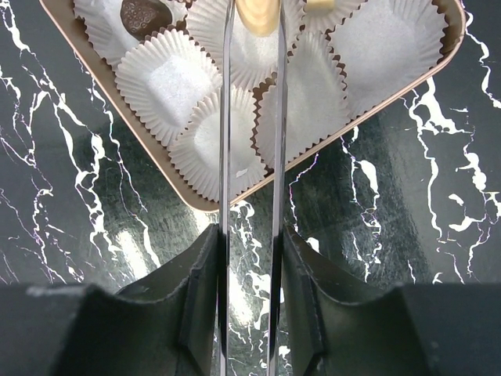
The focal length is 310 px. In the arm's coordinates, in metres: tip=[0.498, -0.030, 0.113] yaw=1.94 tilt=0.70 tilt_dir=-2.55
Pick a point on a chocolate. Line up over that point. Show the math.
Chocolate: pixel (143, 17)
Spot straight below the gripper: (274, 191)
Gap right in the picture ~ -0.089 m
Gap up in the picture ~ 0.127 m
Picture right, in the arm's axes = (cos(yaw), sin(yaw)) = (cos(1.94), sin(1.94)) = (-0.361, 0.933)
Picture up, in the arm's axes = (-sin(yaw), cos(yaw)) = (-0.933, -0.361)
Move = gap right * picture right + gap up * picture up = -0.089 * (-0.361, 0.933) + 0.127 * (-0.933, -0.361) = (-0.086, -0.129) m
Target = tip + move = (0.498, -0.030) + (-0.086, -0.129) = (0.412, -0.159) m
Distance to move = sqrt((-0.086)**2 + (-0.129)**2) = 0.155 m
Already lined up (within 0.02 m)? 0.155 >= 0.02, so no
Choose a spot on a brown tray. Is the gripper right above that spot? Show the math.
Brown tray: pixel (79, 37)
Spot straight below the gripper: (274, 191)
Gap right in the picture ~ -0.123 m
Gap up in the picture ~ 0.110 m
Picture right, in the arm's axes = (cos(yaw), sin(yaw)) = (cos(1.94), sin(1.94)) = (-0.361, 0.933)
Picture up, in the arm's axes = (-sin(yaw), cos(yaw)) = (-0.933, -0.361)
Move = gap right * picture right + gap up * picture up = -0.123 * (-0.361, 0.933) + 0.110 * (-0.933, -0.361) = (-0.058, -0.154) m
Target = tip + move = (0.498, -0.030) + (-0.058, -0.154) = (0.440, -0.184) m
Distance to move = sqrt((-0.058)**2 + (-0.154)**2) = 0.165 m
Lined up (within 0.02 m)? 0.165 >= 0.02, so no
